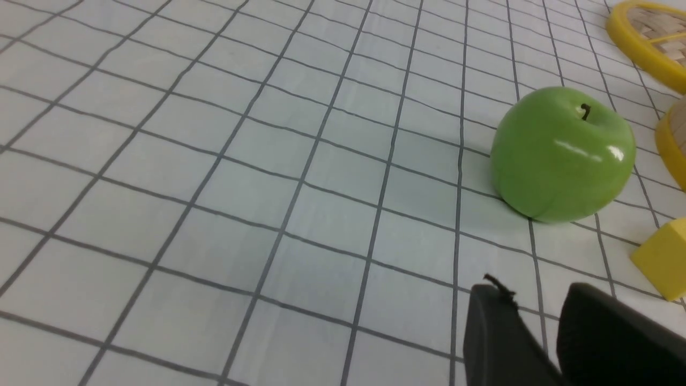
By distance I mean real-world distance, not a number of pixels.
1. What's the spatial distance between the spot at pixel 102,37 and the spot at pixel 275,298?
About 8.7in.
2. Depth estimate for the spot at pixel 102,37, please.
About 12.7in.
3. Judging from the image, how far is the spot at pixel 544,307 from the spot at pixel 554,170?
About 3.0in.
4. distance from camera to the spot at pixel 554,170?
About 10.8in.
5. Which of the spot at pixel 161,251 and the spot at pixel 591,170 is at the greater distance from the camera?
The spot at pixel 591,170.
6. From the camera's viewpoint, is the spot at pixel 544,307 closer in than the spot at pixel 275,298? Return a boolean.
False
